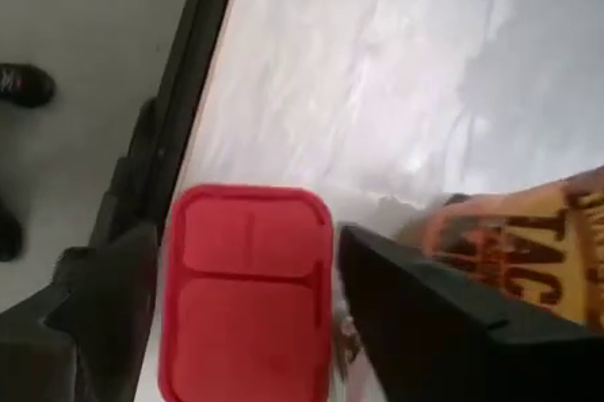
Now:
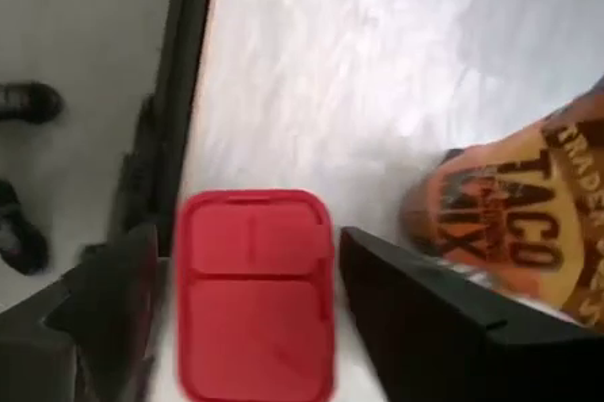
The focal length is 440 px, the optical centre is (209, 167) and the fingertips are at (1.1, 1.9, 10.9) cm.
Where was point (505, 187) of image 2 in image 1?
[511, 241]
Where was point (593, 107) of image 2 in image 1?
out of view
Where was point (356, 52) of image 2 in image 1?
[370, 82]
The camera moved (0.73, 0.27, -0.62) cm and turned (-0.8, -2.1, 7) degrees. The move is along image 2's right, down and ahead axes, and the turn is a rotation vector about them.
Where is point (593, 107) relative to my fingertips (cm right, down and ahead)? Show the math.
In image 1: out of view, so can't triangulate
Depth by eye ≈ 10.5 cm
Right of the camera ≈ 9.3 cm
Down from the camera ≈ -1.5 cm
Offset = (right, down, depth) - fingertips = (9.3, -1.5, 10.5) - (1.1, 1.9, 10.9) = (8.2, -3.4, -0.4) cm
Between the fingers? no
